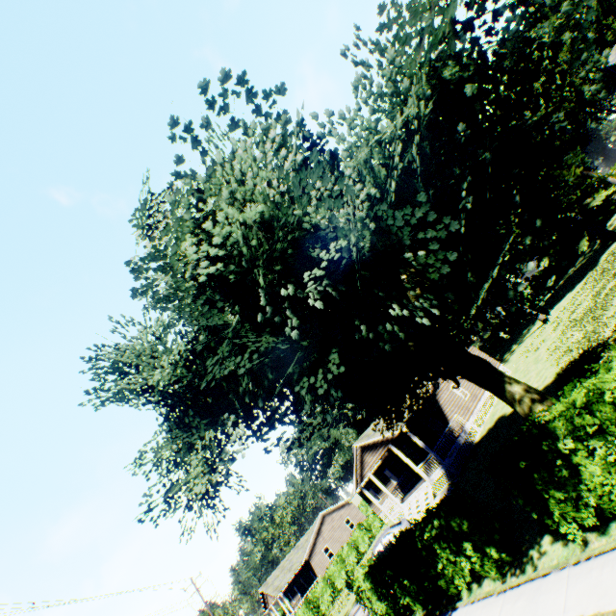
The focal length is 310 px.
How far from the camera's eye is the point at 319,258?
505cm

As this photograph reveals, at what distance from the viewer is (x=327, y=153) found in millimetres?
6609

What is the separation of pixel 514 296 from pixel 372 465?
24.3 m

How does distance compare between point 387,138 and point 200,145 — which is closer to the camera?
point 387,138

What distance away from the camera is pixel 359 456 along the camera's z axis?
1071 inches

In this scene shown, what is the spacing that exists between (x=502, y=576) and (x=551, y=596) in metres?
2.64

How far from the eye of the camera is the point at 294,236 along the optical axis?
5.33 metres

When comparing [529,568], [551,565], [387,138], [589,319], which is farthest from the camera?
[589,319]

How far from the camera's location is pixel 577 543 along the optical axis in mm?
6859

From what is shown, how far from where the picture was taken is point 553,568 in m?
6.78

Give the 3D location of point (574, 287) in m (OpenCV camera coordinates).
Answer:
(27.22, -2.12, 31.50)

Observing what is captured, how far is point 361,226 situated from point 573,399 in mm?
5319

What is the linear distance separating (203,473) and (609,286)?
2514 cm

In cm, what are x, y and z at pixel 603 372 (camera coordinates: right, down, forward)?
(531, 115, 554)

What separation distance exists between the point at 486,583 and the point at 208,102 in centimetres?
1522

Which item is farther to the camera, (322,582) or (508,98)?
(322,582)

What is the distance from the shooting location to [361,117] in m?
6.56

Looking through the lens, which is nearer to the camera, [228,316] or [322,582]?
[228,316]

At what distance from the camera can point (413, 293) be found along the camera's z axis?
487 centimetres

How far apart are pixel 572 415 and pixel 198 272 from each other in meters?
7.96

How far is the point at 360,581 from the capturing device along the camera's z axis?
14016mm

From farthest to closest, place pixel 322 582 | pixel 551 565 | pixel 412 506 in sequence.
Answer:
pixel 322 582
pixel 412 506
pixel 551 565

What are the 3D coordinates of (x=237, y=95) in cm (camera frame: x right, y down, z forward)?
(-170, -510, 740)
